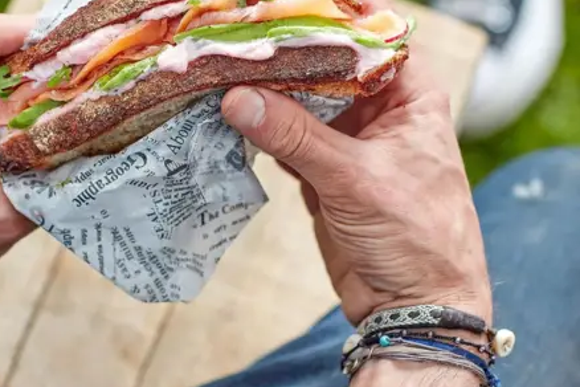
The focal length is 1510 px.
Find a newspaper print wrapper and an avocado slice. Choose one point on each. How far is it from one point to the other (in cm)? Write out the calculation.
Newspaper print wrapper: at (158, 172), depth ≈ 60.8 cm
Avocado slice: at (284, 31), depth ≈ 57.5 cm
Gap across the image ≈ 7.4 cm
Depth gap = 60.8 − 57.5 = 3.3 cm
Straight-line distance = √(gap across the image² + depth gap²) = √(7.4² + 3.3²) = 8.1 cm
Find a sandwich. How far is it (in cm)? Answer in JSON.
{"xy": [176, 62], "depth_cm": 57.1}
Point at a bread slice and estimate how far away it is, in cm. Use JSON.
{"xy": [175, 96], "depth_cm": 58.1}
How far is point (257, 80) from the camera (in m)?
0.586
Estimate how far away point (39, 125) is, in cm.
60.0
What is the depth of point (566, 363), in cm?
70.1
